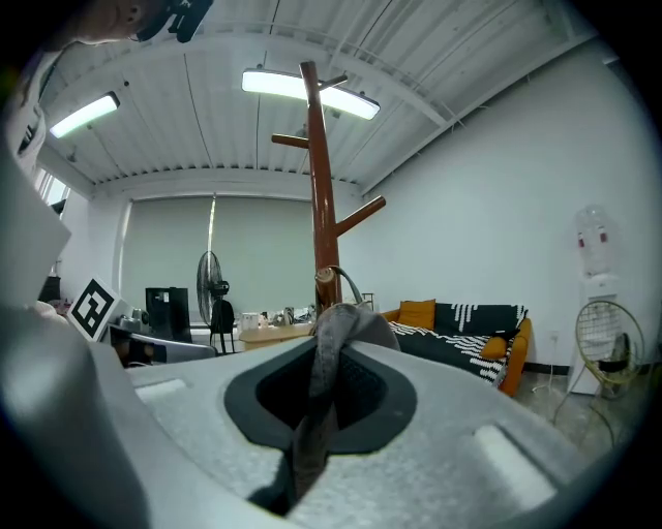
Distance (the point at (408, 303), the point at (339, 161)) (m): 2.34
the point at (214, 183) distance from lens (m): 1.99
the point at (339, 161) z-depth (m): 2.21
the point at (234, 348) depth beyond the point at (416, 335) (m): 0.50
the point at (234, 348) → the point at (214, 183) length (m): 2.58
